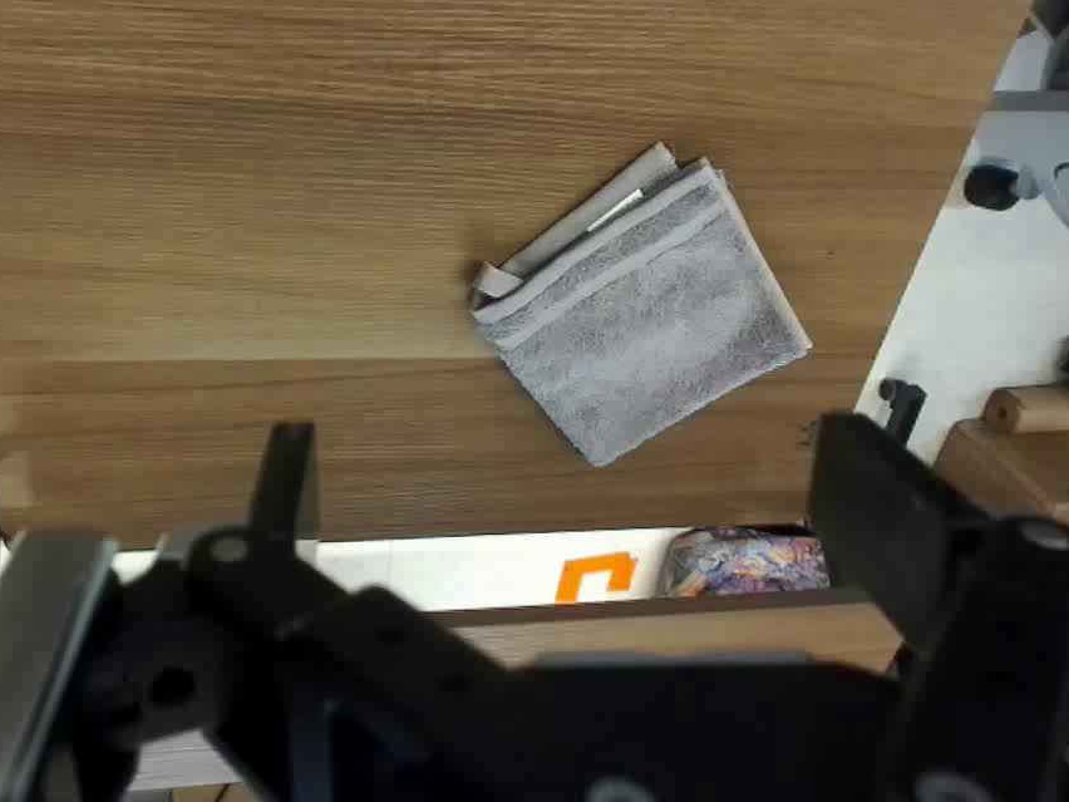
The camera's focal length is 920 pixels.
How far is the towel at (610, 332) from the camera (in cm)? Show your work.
True span ≈ 17.7 cm
Endpoints: (519, 383), (758, 250)
Span in pixels = sqrt((758 - 519)^2 + (383 - 250)^2) = 274 px
Distance from the camera = focal length * true span / span in pixels = 920 * 17.7 / 274 = 59.4 cm
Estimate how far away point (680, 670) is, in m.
0.095
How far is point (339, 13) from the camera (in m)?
0.491
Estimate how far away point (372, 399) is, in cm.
63.2
